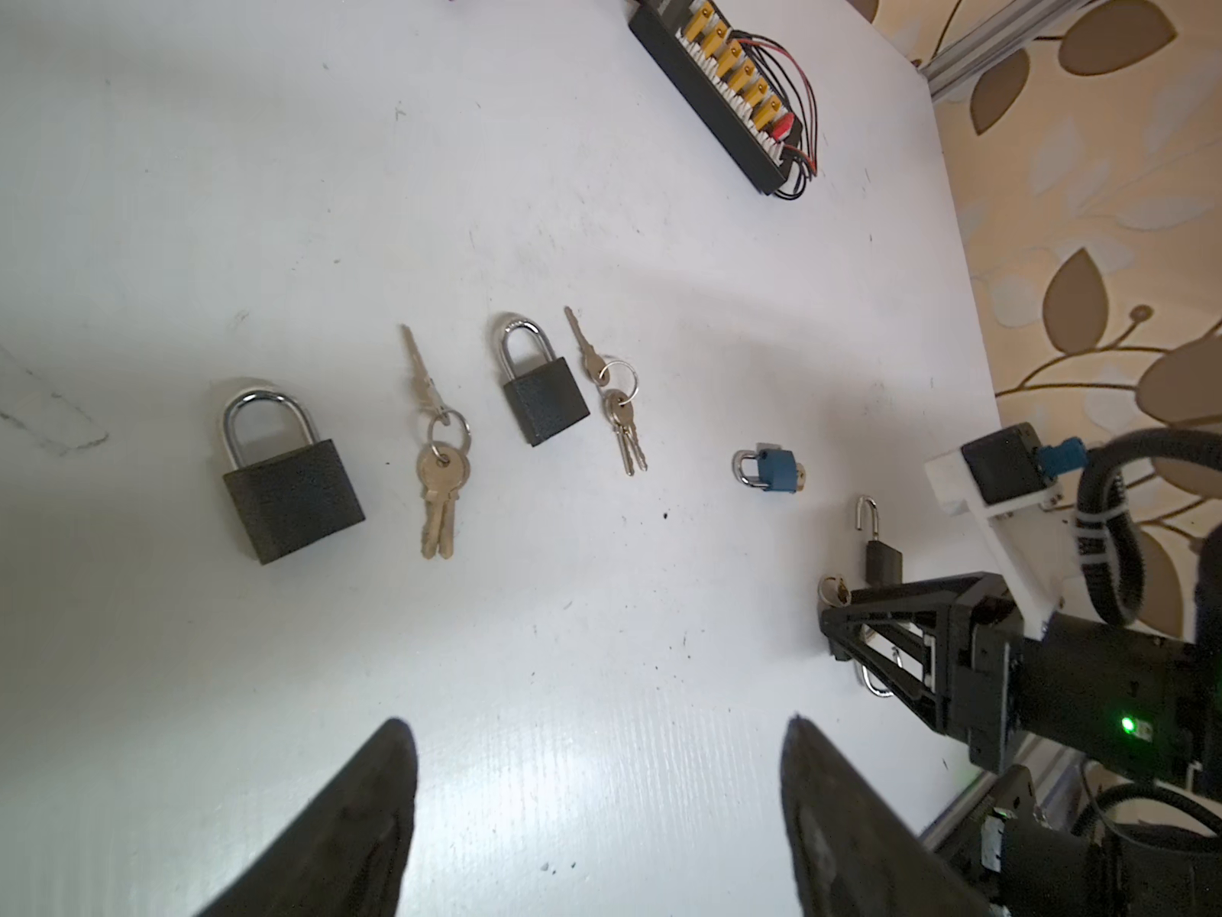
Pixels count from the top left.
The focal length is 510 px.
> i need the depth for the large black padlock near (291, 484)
16.1 cm
